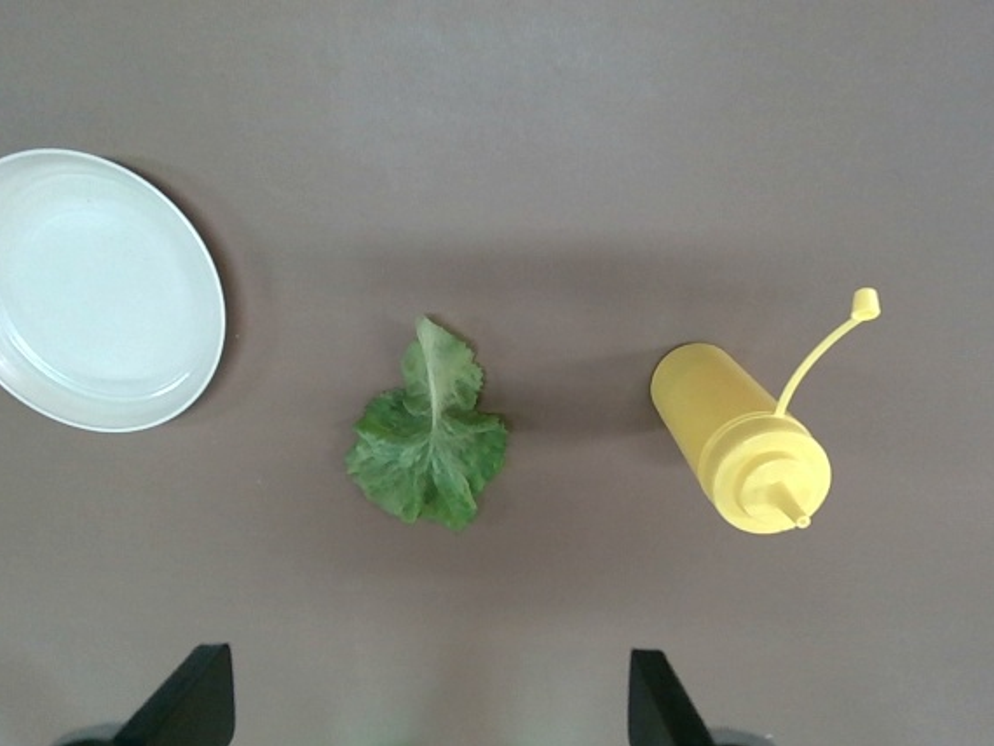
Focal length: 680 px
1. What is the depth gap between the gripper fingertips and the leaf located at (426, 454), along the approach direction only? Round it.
Approx. 35 cm.
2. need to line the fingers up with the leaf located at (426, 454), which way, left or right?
Looks like left.
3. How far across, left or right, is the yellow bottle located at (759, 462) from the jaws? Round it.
Best guess: 15 cm to the right.
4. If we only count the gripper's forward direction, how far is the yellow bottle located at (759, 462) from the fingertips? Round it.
The yellow bottle located at (759, 462): 18 cm.
